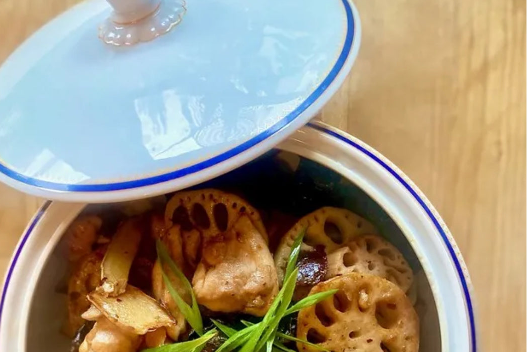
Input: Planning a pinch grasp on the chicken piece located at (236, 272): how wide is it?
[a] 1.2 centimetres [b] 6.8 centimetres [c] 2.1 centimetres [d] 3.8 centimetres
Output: d
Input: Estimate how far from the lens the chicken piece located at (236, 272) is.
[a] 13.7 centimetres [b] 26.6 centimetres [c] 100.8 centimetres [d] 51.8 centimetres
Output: d
